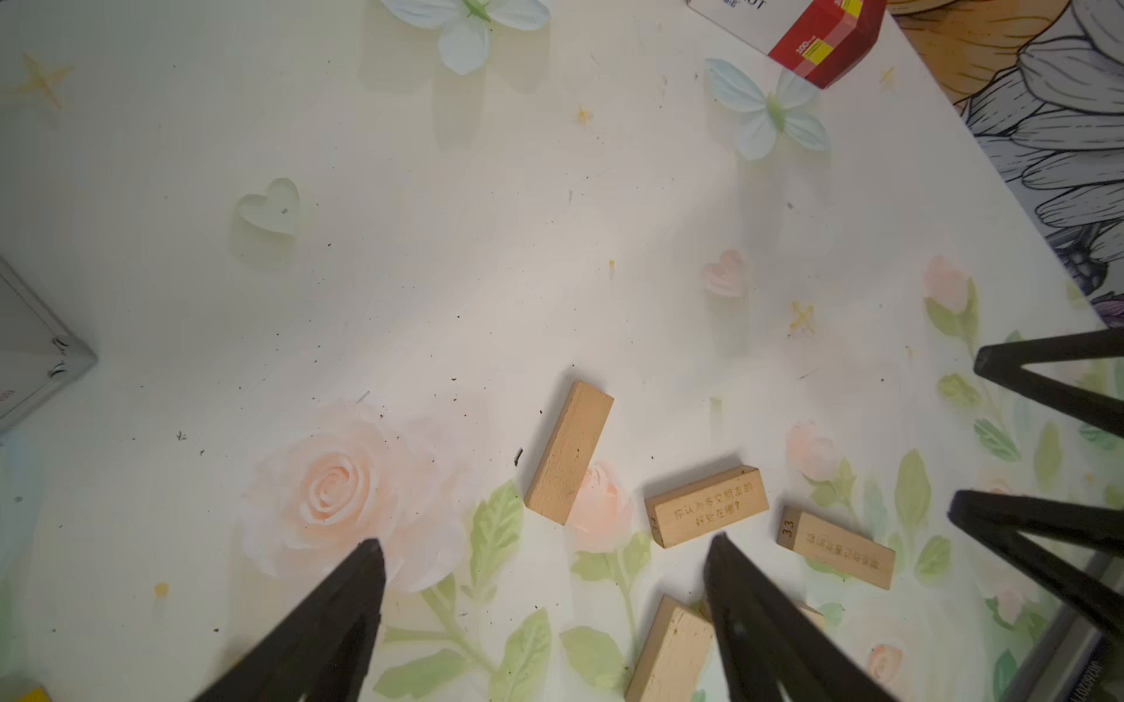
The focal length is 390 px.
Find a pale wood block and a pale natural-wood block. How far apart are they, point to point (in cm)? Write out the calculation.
Pale wood block: at (571, 444), depth ≈ 23.8 cm
Pale natural-wood block: at (814, 537), depth ≈ 25.5 cm
Gap across the image ≈ 17.0 cm
Depth gap = 25.5 - 23.8 = 1.7 cm
Distance = sqrt(gap across the image^2 + depth gap^2) = sqrt(17.0^2 + 1.7^2) = 17.1 cm
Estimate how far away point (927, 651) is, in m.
0.27
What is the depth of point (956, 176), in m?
0.35
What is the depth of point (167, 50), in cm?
24.2
